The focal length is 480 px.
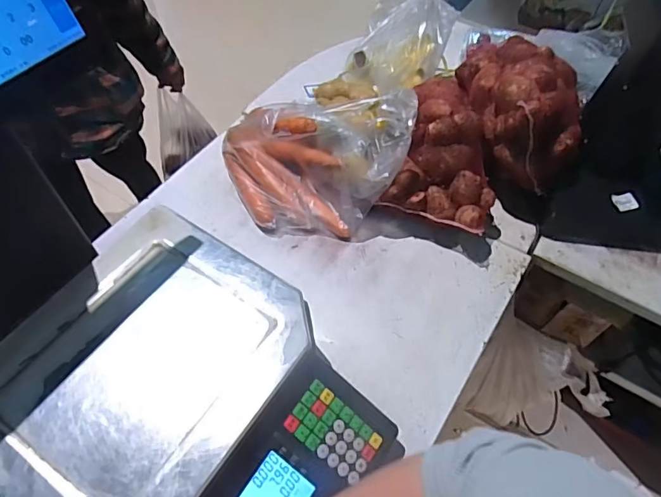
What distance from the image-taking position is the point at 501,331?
944 mm

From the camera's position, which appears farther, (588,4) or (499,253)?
(588,4)

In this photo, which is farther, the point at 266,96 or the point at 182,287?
the point at 266,96

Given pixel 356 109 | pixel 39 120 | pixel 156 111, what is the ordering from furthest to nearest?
pixel 156 111 > pixel 39 120 > pixel 356 109

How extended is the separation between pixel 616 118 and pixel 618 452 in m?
0.930

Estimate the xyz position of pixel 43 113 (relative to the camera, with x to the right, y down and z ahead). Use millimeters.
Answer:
(-594, -278, 990)

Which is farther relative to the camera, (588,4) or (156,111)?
(588,4)

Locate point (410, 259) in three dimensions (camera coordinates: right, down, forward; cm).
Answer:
(13.2, 1.8, 79.0)

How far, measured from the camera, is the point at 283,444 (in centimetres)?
53.8

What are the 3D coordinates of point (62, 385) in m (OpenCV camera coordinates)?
(-0.288, 0.147, 0.516)

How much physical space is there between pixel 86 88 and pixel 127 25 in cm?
16.8

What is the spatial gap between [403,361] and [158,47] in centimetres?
93.1

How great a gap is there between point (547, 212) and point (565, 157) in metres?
0.094

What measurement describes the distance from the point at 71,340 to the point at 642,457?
1.344 metres

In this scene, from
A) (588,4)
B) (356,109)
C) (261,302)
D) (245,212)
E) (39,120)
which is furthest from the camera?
(588,4)

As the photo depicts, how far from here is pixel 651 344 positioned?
1.073m

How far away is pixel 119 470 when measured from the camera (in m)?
0.473

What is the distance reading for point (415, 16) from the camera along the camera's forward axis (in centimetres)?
89.9

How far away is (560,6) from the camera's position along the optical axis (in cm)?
232.1

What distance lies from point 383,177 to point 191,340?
0.375 meters

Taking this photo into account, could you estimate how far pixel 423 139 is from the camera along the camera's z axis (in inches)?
31.00

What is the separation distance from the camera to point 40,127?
3.319ft

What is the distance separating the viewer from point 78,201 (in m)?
1.264
